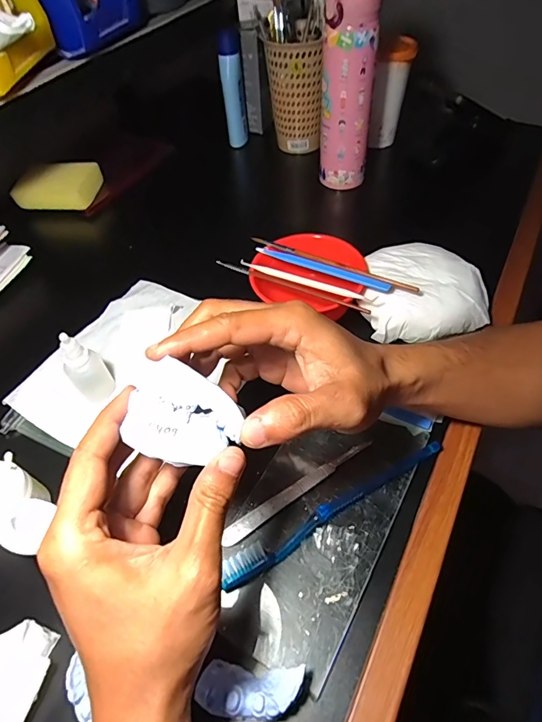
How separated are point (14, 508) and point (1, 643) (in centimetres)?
7.8

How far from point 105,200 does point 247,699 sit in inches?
24.10

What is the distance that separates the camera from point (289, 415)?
217 millimetres

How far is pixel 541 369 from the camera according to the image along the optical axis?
12.22 inches

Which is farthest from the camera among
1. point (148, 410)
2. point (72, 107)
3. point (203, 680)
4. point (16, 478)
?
point (72, 107)

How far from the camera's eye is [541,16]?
0.774m

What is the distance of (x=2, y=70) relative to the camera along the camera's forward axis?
368 mm

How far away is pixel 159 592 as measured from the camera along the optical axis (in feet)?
0.615

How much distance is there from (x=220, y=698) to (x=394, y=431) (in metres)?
0.217

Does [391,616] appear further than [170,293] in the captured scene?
No

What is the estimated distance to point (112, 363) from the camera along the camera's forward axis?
15.93 inches

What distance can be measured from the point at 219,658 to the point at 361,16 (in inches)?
22.78

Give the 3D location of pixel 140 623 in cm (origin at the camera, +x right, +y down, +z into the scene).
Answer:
(-5.7, 11.4, 18.4)

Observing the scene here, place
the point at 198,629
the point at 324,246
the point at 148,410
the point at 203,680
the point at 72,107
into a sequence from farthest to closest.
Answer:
the point at 72,107
the point at 324,246
the point at 203,680
the point at 148,410
the point at 198,629

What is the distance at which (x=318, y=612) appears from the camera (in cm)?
27.4

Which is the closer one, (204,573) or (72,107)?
(204,573)

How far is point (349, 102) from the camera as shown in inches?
19.46

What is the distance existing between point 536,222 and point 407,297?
0.623ft

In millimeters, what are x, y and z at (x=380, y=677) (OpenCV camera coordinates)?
(66, 190, 253)

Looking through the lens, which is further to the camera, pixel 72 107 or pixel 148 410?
pixel 72 107

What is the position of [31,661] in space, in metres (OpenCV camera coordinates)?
(-0.144, 0.181, 0.254)

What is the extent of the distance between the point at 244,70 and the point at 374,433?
1.889 ft

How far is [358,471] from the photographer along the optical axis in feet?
1.076
